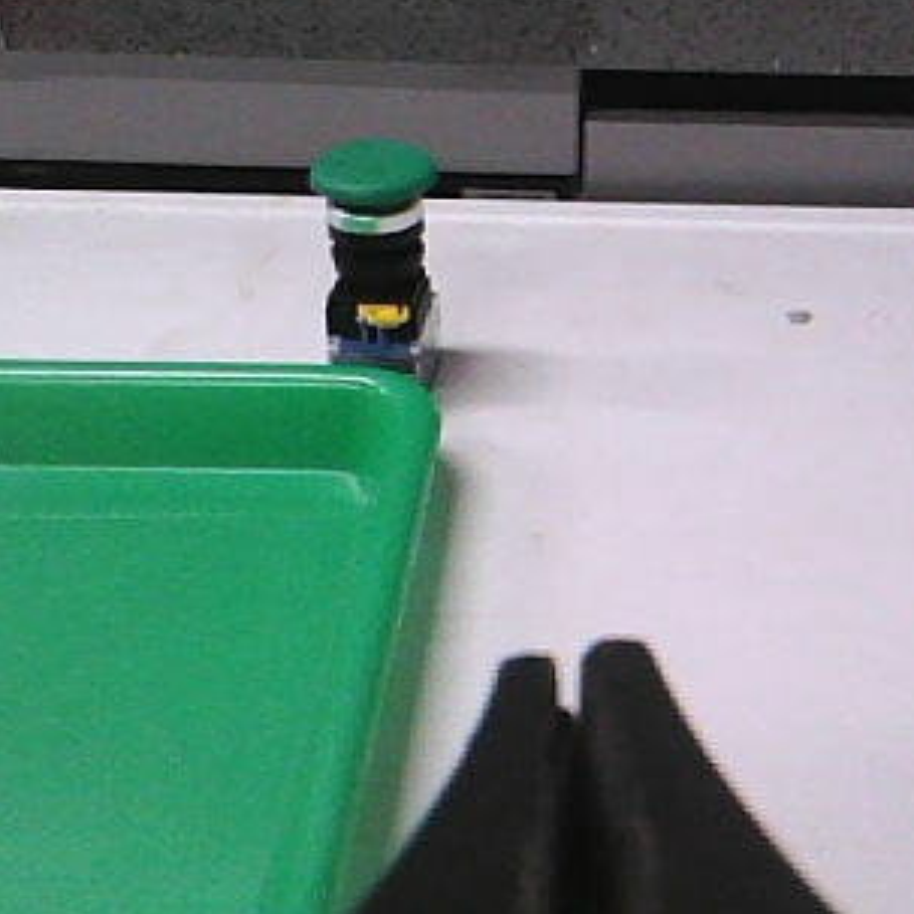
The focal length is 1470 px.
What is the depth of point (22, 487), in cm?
43.4
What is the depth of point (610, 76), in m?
0.58
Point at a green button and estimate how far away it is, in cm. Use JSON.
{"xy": [369, 173], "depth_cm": 44.0}
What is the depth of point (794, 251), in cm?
56.2
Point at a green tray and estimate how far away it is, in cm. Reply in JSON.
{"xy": [1, 656], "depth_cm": 37.3}
